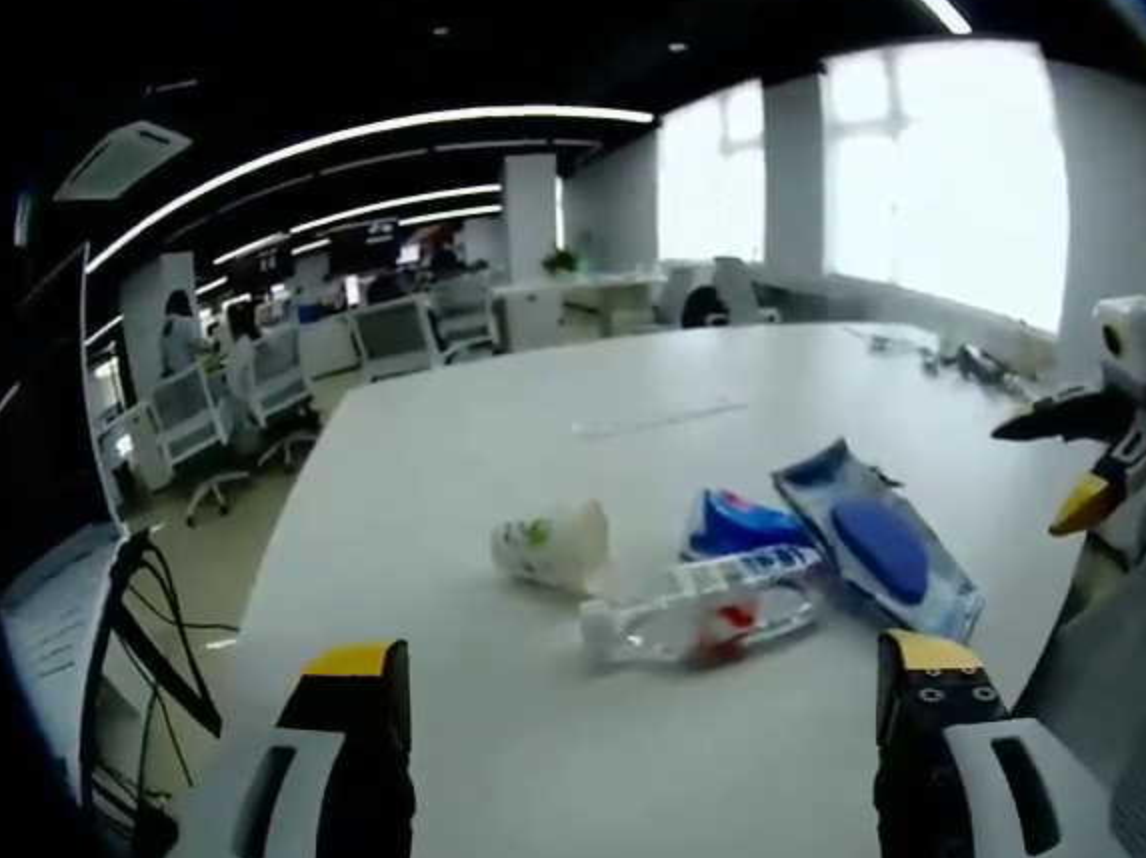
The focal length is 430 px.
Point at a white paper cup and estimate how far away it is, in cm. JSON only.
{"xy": [551, 545], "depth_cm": 30.7}
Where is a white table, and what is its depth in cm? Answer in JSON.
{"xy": [609, 771], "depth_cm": 20.0}
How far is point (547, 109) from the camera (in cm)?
288.0
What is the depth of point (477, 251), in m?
5.38
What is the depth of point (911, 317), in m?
2.10
